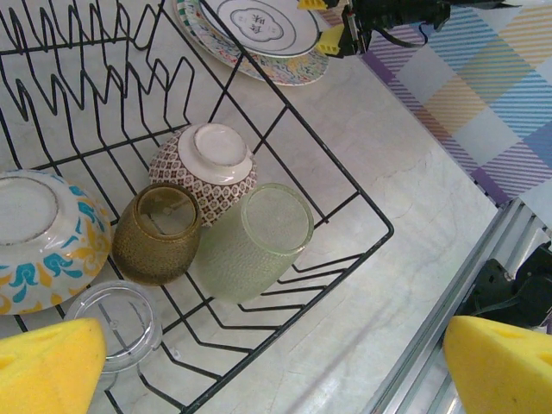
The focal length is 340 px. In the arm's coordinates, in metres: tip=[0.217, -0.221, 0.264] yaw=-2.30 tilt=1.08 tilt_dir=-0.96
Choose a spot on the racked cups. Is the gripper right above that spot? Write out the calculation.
Racked cups: pixel (254, 242)
Going straight down, the gripper lands at: (158, 397)
Offset right in the image ≈ 0.033 m
Offset up in the image ≈ 0.086 m
Image right, in the arm's axes = (cos(yaw), sin(yaw)) = (cos(-2.30), sin(-2.30)) = (-0.666, -0.746)
Image up, in the arm's axes = (-sin(yaw), cos(yaw)) = (0.746, -0.666)
Move = offset right × image right + offset up × image up = 0.033 × (-0.666, -0.746) + 0.086 × (0.746, -0.666) = (0.042, -0.082) m
Target = tip + move = (0.217, -0.221) + (0.042, -0.082) = (0.259, -0.303) m
Distance to move = √(0.042² + (-0.082)²) = 0.092 m
Lined up (within 0.02 m)? 0.092 ≥ 0.02, so no
